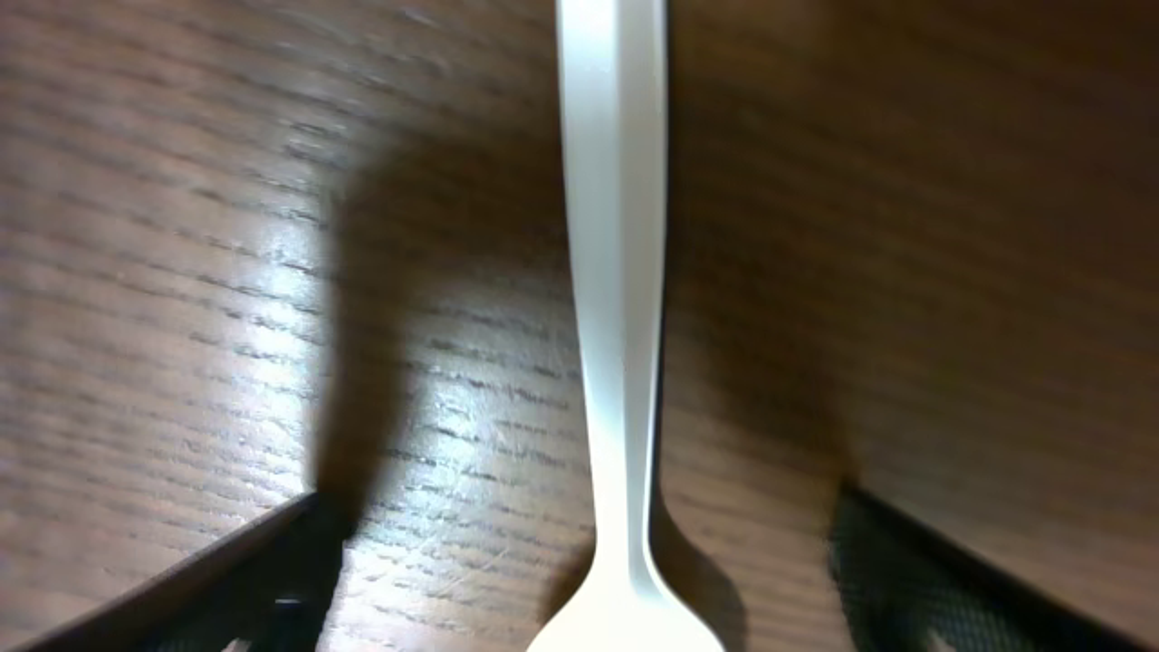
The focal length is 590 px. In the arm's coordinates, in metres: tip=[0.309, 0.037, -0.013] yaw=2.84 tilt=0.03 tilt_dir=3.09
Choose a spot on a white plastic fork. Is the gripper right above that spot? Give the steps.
White plastic fork: pixel (625, 614)
Where the gripper would land: (572, 527)
Error right in the picture ≈ 0.009 m
Error up in the picture ≈ -0.015 m
Picture right, in the arm's axes = (cos(yaw), sin(yaw)) = (cos(2.84), sin(2.84)) = (-0.955, 0.297)
Picture up, in the arm's axes = (-sin(yaw), cos(yaw)) = (-0.297, -0.955)
Move = error right × picture right + error up × picture up = 0.009 × (-0.955, 0.297) + (-0.015) × (-0.297, -0.955) = (-0.004, 0.017) m
New position = tip + move = (0.309, 0.037) + (-0.004, 0.017) = (0.305, 0.054) m
Length of the move = √((-0.004)² + 0.017²) = 0.017 m
Lined up (within 0.02 m)? 0.017 < 0.02, so yes
